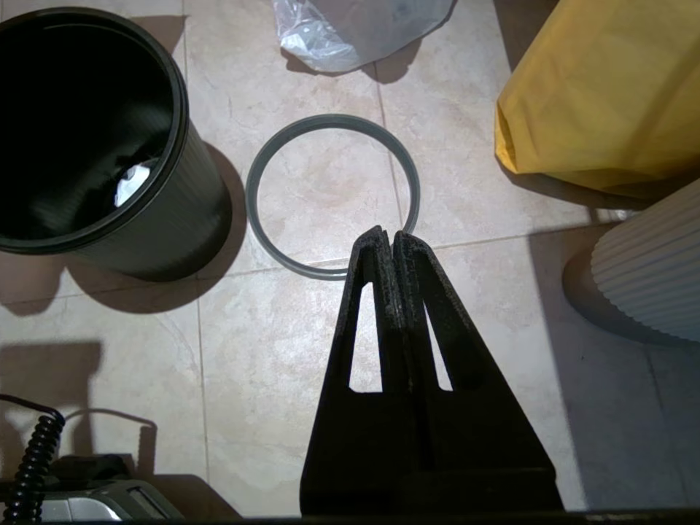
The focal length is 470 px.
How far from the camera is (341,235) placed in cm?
68.4

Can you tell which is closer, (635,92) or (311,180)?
(635,92)

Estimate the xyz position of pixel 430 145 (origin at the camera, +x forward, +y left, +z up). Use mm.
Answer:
(711, -123, 179)

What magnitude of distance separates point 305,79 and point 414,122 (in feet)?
0.612

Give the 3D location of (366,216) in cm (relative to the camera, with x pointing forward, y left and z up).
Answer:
(68.9, -2.5, 6.9)

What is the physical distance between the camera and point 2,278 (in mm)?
683

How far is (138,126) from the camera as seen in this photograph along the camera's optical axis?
636 millimetres

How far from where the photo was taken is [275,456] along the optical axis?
2.010 ft

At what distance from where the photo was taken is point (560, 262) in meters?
0.672

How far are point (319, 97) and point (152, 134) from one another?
10.04 inches

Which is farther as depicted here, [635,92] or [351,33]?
[351,33]

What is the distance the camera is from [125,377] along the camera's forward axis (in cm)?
64.4

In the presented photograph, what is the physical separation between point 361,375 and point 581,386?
0.303 meters

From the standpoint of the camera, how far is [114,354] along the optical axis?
25.70 inches

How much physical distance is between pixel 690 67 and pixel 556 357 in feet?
1.268

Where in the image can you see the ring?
(251, 196)

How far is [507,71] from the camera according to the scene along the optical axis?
734 millimetres

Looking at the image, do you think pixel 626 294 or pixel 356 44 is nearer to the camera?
pixel 626 294
